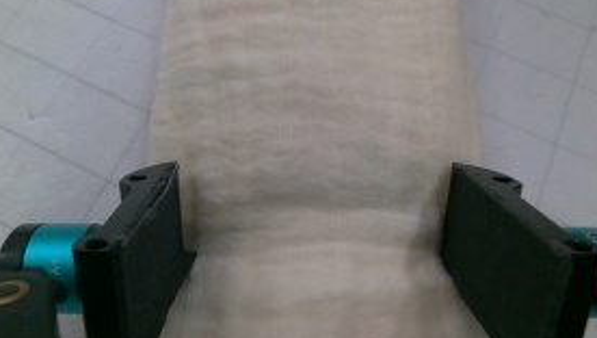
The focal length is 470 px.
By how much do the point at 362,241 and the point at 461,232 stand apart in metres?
0.02

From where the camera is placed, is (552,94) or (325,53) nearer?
(325,53)

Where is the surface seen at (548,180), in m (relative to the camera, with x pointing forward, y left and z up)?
(0.120, -0.061, -0.003)

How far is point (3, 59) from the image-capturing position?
117 mm

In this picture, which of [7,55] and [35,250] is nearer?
[35,250]

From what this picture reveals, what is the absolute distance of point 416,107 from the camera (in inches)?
3.68

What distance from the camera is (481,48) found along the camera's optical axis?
0.13m

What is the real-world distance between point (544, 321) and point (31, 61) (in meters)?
0.12

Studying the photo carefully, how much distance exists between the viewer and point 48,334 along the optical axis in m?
0.06

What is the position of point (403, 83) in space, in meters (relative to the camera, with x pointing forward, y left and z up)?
(0.094, -0.021, 0.017)

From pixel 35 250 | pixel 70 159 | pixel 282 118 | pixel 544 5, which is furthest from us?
pixel 544 5

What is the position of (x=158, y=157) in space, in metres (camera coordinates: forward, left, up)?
(0.091, 0.027, 0.002)

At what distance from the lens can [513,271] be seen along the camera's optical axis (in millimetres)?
71

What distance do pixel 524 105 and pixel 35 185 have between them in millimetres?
124

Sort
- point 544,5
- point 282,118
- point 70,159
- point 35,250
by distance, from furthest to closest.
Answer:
point 544,5 → point 70,159 → point 282,118 → point 35,250

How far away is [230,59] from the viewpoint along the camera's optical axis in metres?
0.09

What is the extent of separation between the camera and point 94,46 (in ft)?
0.40

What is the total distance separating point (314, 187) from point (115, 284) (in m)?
0.04

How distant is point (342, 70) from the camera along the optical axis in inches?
3.65

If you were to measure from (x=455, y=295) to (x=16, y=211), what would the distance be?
0.10m

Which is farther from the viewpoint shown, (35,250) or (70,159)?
(70,159)

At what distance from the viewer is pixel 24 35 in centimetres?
12.0
